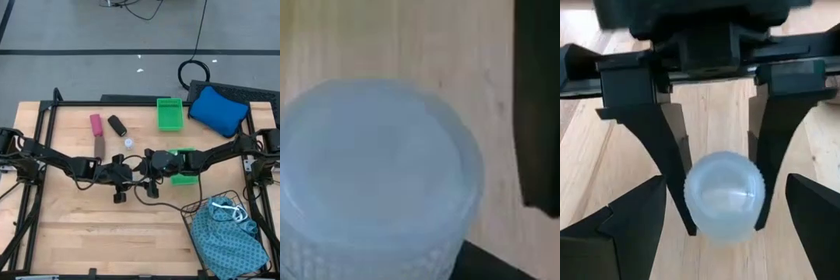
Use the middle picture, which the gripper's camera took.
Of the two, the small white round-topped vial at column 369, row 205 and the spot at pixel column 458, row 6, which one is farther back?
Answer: Farther: the spot at pixel column 458, row 6
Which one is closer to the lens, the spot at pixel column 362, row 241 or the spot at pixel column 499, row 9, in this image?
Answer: That would be the spot at pixel column 362, row 241.
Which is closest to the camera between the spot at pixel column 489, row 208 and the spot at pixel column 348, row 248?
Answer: Closer: the spot at pixel column 348, row 248
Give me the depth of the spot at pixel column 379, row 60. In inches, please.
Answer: The depth is 7.9 inches.
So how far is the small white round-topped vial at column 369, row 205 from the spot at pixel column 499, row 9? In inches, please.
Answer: It's about 6.8 inches.
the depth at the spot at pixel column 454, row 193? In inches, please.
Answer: Somewhere near 2.7 inches.
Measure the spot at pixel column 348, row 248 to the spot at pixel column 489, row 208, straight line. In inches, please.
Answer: They're about 4.7 inches apart.
